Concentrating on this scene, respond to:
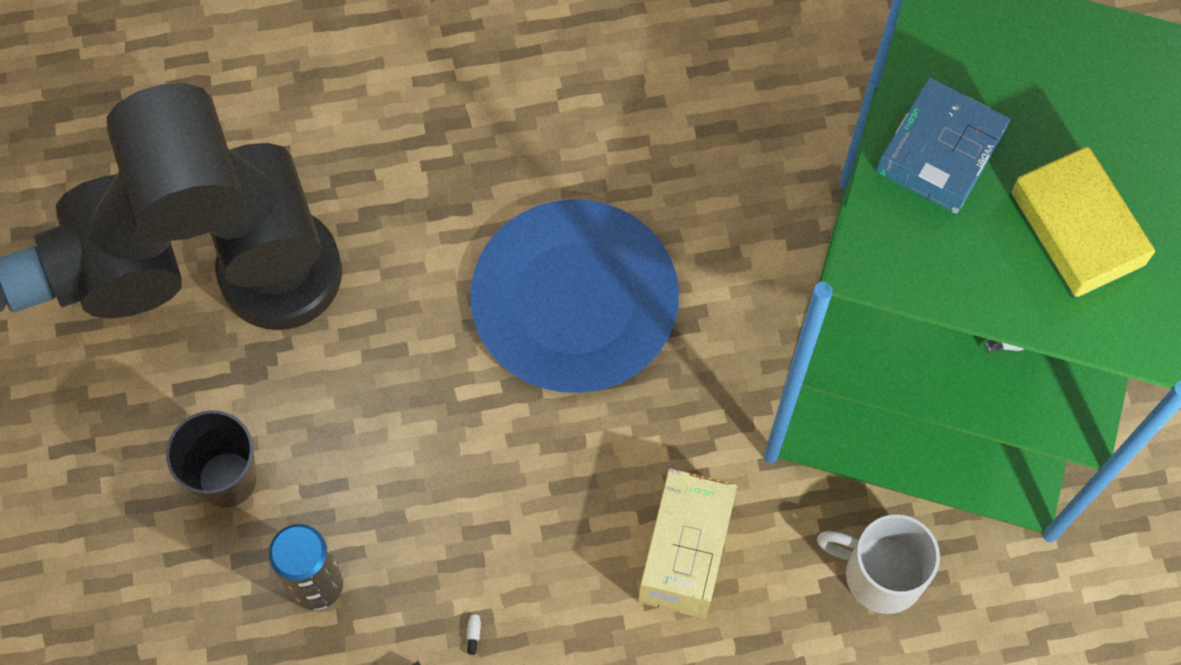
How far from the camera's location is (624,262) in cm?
194.5

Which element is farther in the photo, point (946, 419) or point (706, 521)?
point (706, 521)

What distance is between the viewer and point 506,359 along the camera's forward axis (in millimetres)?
1897

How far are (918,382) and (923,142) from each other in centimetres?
27.5

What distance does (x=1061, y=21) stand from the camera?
1547 mm

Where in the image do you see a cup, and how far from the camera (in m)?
[213, 457], 1.870 m

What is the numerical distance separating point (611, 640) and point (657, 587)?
0.313 ft

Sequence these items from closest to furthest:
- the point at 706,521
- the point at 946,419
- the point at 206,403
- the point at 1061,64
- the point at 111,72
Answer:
the point at 1061,64 → the point at 946,419 → the point at 706,521 → the point at 206,403 → the point at 111,72

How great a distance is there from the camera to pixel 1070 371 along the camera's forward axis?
1670 millimetres

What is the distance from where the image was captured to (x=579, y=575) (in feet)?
6.015

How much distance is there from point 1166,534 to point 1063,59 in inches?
21.99

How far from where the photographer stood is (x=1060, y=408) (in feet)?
5.438

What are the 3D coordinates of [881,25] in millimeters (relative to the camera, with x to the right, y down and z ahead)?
(320, -337, 2052)

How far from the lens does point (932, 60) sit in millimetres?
1534

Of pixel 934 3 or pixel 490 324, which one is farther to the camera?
pixel 490 324

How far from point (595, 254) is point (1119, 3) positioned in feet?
2.144

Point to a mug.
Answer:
(887, 562)

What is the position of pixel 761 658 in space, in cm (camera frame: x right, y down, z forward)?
(16.5, 31.5, 180.5)

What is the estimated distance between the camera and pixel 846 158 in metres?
1.927
